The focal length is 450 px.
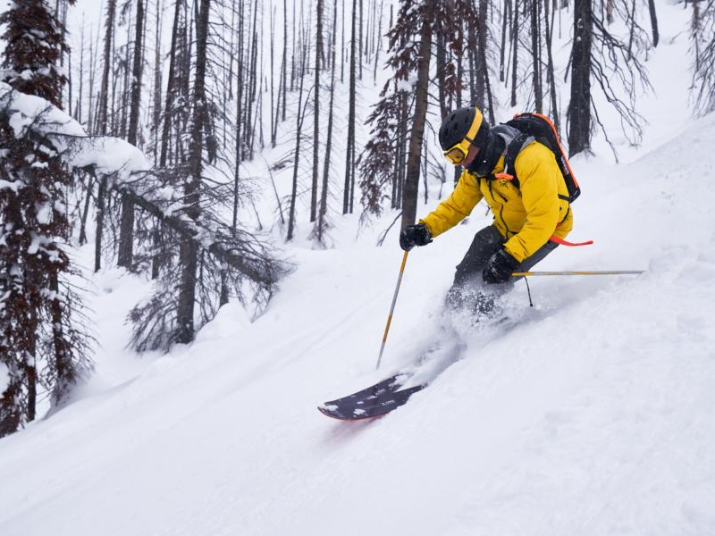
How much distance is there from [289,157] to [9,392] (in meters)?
26.2

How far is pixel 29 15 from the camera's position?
8.96m

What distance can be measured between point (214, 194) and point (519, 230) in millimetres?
6072

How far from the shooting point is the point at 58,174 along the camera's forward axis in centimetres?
842

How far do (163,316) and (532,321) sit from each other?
9816 millimetres

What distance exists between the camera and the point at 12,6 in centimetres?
913

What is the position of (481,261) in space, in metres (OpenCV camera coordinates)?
(1.20, -0.06, 4.42)

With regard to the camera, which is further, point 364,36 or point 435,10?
point 364,36

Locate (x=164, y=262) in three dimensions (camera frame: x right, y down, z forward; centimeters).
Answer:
(-386, -12, 894)

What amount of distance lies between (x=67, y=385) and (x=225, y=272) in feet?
13.5

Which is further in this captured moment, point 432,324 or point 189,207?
point 189,207

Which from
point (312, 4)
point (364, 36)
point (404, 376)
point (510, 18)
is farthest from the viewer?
point (364, 36)

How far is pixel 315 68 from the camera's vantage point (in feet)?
66.4

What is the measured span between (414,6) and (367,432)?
9903mm

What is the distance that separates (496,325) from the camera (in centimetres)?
419

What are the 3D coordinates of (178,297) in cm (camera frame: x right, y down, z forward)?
(-439, 73, 1095)

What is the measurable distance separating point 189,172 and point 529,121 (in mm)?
6670

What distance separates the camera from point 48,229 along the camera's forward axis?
9.11 m

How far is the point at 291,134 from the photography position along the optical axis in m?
41.3

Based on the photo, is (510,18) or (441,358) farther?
(510,18)

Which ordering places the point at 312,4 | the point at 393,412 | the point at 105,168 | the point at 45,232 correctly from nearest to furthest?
the point at 393,412, the point at 105,168, the point at 45,232, the point at 312,4

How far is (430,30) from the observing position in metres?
9.49

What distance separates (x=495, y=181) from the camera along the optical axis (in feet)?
12.9
